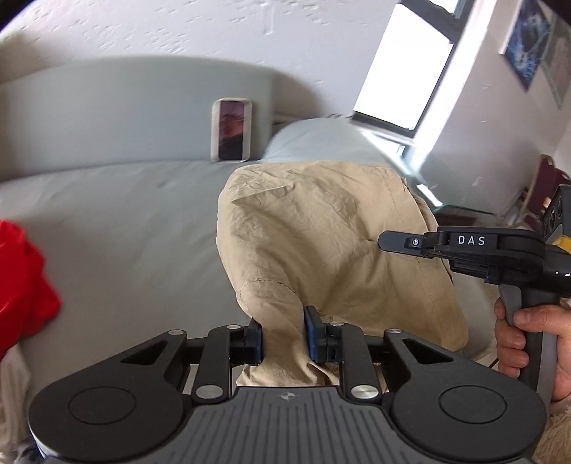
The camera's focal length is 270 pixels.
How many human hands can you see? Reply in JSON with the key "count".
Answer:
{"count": 1}
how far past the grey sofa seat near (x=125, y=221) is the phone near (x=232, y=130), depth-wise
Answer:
Roughly 8.6 inches.
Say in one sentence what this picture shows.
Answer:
A black gripper is at a crumpled tan object above a grey padded surface, with a person's hand holding a black handle on the right.
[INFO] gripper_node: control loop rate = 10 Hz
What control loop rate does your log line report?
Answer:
10 Hz
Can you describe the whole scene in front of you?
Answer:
A crumpled tan object sits between the jaws of a black gripper, over a grey surface that looks like a sofa seat. A small phone-like object stands against the back, and something bright red lies at the left edge. On the right, a hand grips a black handle, and a bright white panel is visible behind it.
